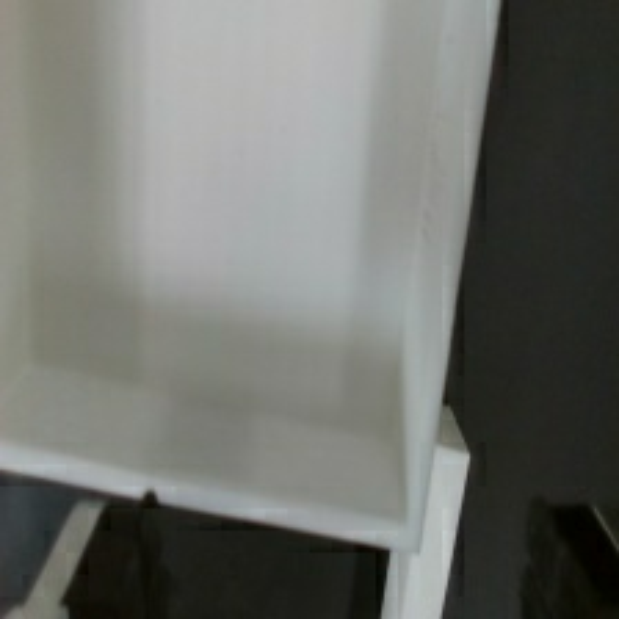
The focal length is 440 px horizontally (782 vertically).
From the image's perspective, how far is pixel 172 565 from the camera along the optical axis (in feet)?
0.823

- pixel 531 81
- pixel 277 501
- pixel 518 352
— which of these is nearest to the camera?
pixel 277 501

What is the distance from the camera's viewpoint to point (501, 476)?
244 mm

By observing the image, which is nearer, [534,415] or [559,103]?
[559,103]

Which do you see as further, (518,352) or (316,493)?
(518,352)

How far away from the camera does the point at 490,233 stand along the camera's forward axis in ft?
0.721

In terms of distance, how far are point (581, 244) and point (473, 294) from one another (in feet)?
0.180

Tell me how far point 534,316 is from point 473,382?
36 millimetres

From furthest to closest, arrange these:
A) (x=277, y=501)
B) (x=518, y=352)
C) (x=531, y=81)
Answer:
(x=518, y=352), (x=531, y=81), (x=277, y=501)

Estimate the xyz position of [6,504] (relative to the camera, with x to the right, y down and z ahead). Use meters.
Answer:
(-0.171, 0.062, 0.242)

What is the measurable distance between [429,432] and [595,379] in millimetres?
175

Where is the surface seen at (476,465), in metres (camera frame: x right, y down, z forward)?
(0.090, 0.050, 0.242)

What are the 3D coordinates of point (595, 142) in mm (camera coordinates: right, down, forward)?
(137, -45, 213)

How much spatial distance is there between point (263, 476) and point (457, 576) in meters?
0.182

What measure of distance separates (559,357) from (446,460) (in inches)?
2.99

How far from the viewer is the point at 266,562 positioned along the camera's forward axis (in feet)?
0.827

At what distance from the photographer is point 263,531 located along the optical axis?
9.78 inches

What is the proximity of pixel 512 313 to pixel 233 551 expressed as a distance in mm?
170

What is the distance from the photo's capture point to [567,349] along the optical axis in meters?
0.231

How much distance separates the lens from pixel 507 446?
0.241 metres

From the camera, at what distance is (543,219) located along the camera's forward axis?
21.9cm

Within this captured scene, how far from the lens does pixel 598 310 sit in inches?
8.98
